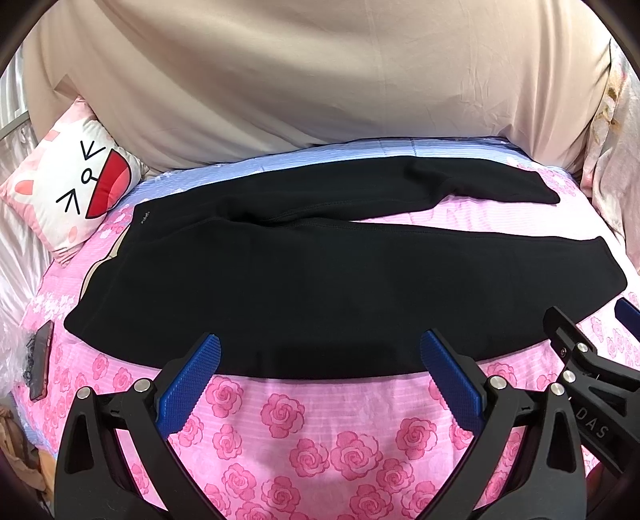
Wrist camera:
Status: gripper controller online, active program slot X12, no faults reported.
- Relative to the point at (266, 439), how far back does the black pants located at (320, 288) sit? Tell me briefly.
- About 3.6 in.
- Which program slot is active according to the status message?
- The active program slot is X12.
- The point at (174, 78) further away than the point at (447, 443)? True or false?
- True
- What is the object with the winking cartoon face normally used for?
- Resting or supporting the head
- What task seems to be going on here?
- Folding a pair of pants
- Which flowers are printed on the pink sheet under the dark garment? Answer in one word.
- Roses
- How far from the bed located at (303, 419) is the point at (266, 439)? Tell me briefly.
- About 1.3 in, straight-line.
